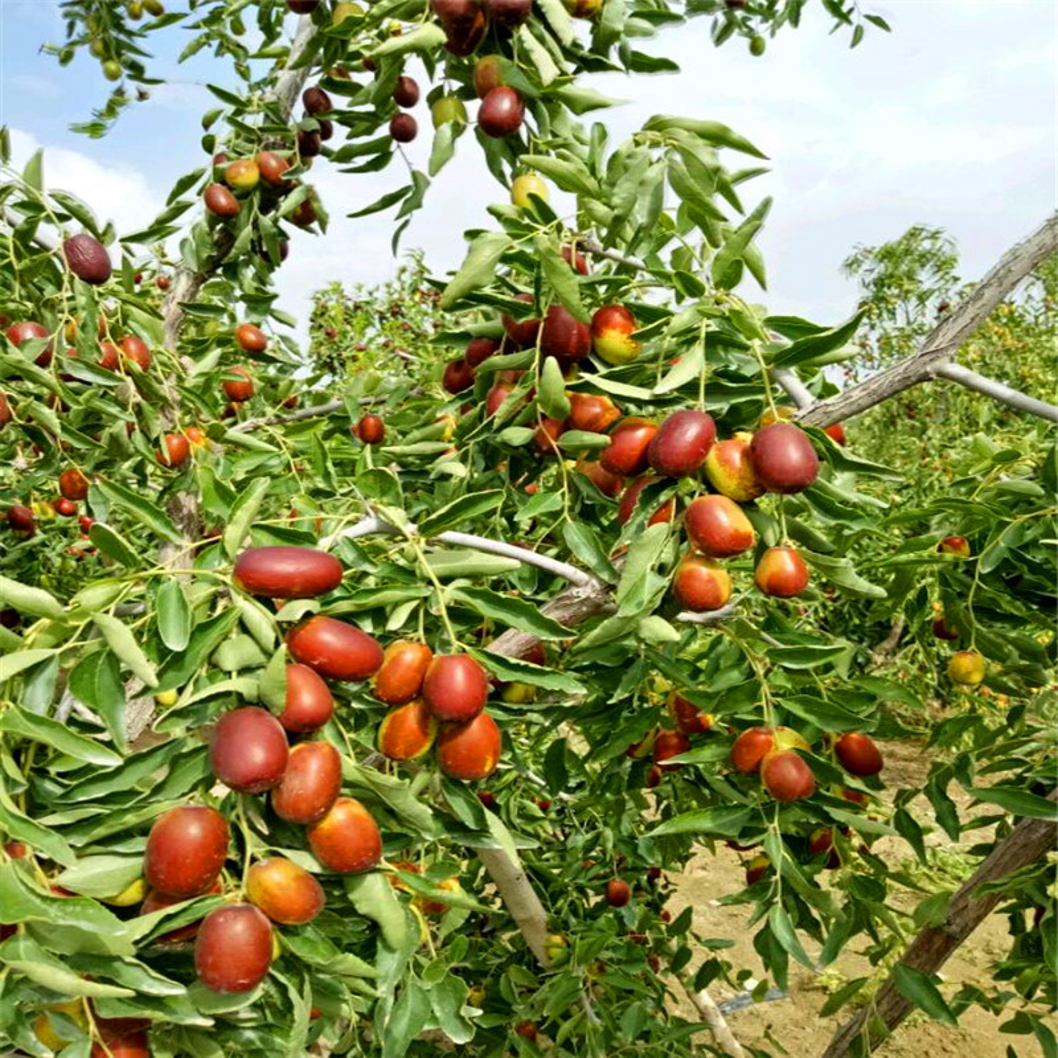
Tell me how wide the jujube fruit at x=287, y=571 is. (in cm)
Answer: roughly 1.9 cm
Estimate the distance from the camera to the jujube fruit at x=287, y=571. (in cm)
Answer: roughly 53.2 cm
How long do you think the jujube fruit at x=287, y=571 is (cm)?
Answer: roughly 4.1 cm
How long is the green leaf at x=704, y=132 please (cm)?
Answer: roughly 5.4 cm
